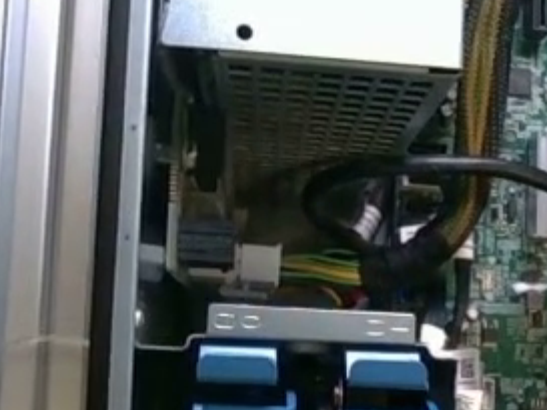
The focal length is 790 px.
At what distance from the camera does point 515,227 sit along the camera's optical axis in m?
0.31

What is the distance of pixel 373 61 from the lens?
0.17 m

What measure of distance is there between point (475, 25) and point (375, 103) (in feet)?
0.22

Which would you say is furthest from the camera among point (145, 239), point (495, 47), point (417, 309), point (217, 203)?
point (417, 309)

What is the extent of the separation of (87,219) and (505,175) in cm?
18.1

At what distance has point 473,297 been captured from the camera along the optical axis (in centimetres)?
30.6

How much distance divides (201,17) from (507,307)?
0.628 feet

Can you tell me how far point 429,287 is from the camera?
0.26 meters

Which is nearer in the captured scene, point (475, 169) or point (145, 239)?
point (145, 239)

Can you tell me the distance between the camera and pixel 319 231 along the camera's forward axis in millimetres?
304

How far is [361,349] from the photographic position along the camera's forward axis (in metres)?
0.17

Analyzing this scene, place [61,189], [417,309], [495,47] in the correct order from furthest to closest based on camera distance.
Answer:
[61,189]
[417,309]
[495,47]

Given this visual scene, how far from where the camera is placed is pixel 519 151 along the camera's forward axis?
318 millimetres

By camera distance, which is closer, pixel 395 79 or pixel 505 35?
pixel 395 79

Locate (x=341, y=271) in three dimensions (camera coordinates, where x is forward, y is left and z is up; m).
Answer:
(0.238, -0.021, -0.020)

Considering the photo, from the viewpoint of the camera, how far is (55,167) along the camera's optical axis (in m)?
0.34

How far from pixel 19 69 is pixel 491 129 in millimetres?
204

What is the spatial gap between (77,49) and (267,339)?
0.22 meters

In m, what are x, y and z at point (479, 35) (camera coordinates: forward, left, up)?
(0.238, -0.062, 0.051)

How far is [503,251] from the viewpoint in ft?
1.02

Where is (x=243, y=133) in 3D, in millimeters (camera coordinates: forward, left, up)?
(223, 8, 19)

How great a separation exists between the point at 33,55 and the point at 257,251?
171 millimetres

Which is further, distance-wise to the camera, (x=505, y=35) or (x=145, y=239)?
(x=505, y=35)
